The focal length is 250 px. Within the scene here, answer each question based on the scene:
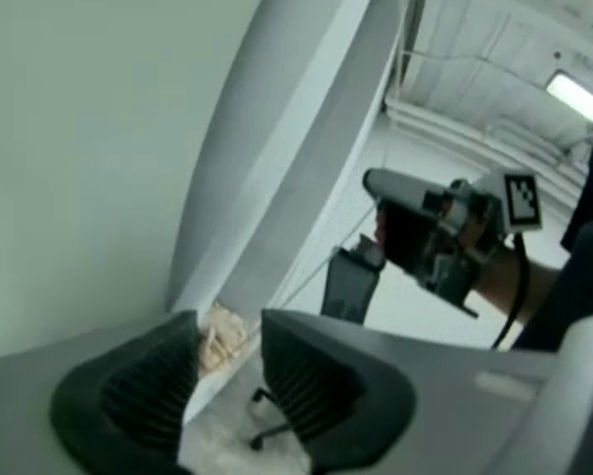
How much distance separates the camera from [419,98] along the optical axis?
7.338 ft

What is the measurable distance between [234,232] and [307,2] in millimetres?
264

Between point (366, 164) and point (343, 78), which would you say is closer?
point (343, 78)

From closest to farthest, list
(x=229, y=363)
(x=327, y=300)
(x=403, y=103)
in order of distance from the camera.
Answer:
1. (x=229, y=363)
2. (x=327, y=300)
3. (x=403, y=103)

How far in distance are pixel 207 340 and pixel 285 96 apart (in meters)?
0.766

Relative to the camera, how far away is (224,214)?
0.664 feet

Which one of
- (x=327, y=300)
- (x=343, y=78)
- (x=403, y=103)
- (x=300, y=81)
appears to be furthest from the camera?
(x=403, y=103)

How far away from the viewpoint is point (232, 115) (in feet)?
0.670

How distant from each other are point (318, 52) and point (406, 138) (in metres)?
2.576

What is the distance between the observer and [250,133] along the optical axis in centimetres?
20.3

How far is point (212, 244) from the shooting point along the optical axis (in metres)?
0.205

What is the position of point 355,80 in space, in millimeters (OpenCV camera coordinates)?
(297, -677, 1005)

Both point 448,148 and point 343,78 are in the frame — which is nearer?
point 343,78

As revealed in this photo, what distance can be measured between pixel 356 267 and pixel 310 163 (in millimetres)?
684

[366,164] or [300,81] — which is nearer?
[300,81]

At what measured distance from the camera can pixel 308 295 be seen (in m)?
2.217

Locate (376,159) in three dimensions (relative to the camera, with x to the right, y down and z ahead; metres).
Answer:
(0.802, -0.726, 2.414)

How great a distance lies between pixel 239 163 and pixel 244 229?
77 millimetres

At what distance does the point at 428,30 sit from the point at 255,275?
1.843 meters

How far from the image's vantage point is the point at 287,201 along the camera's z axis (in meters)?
0.999

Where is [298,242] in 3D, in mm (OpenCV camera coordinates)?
(10, 19, 990)

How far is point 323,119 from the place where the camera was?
1005 mm

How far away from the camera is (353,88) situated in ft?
3.292
